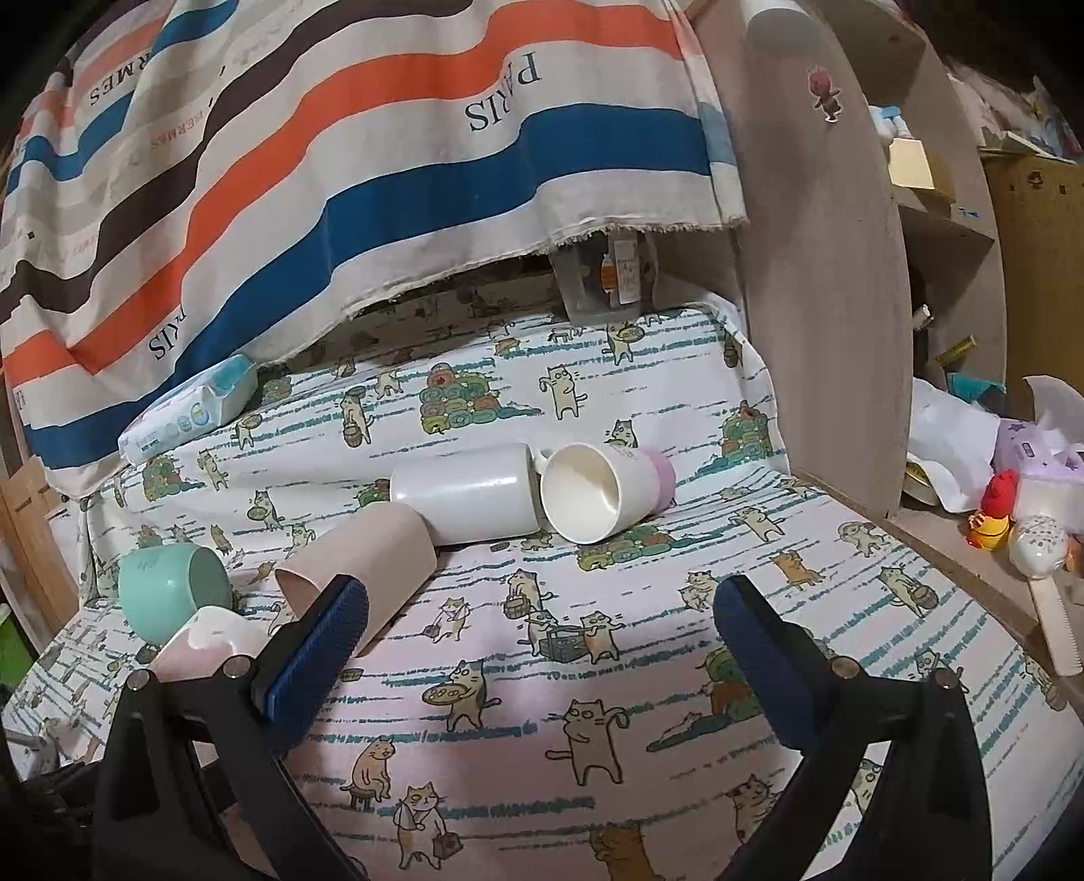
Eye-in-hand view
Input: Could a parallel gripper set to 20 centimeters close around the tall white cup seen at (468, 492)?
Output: Yes.
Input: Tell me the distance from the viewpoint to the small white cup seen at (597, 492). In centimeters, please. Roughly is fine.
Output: I'd say 36 centimeters.
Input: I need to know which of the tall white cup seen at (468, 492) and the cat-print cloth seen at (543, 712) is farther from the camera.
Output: The tall white cup is more distant.
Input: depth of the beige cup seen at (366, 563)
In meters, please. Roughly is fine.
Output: Approximately 0.25 meters.
